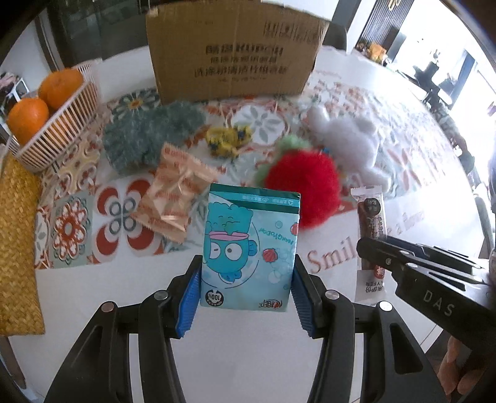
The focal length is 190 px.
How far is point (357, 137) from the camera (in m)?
0.19
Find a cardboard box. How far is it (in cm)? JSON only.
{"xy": [210, 49], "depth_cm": 16.6}
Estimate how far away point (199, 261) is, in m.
0.11
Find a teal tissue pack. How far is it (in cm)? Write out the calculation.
Position in the image: (252, 224)
Edge pixels: (203, 244), (295, 253)
Span in pixels = √((295 - 203)² + (253 - 244)²) = 92 px
Actual span ≈ 5.0 cm
Depth = focal length · actual span / span in pixels = 190 · 5.0 / 92 = 10.3 cm
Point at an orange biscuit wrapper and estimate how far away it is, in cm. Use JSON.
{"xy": [181, 177], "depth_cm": 16.8}
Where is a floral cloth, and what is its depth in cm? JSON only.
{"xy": [107, 242], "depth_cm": 16.8}
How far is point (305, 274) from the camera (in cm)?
9.4
